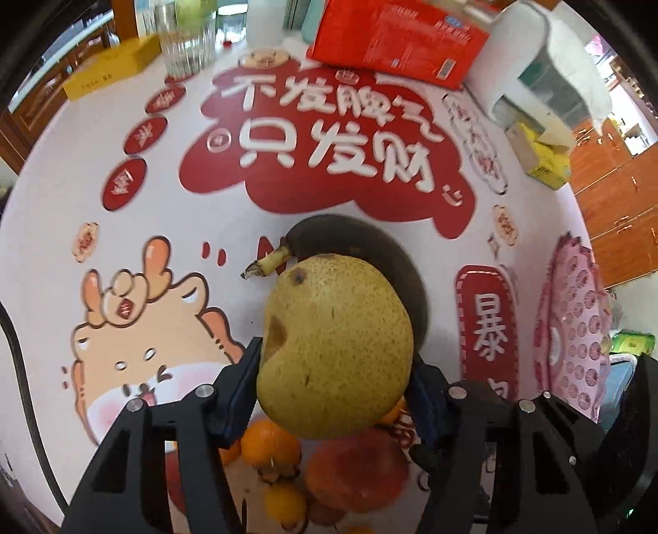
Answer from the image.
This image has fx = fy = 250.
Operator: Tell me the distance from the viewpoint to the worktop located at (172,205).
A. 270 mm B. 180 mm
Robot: B
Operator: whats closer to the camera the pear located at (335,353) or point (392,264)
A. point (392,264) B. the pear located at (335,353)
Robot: B
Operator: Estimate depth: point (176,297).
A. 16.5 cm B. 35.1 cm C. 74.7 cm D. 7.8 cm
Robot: A
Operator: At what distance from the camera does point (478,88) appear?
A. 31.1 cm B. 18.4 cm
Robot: A
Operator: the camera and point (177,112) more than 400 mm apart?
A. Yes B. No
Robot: B
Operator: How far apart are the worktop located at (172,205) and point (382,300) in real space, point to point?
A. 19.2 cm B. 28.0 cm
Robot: A
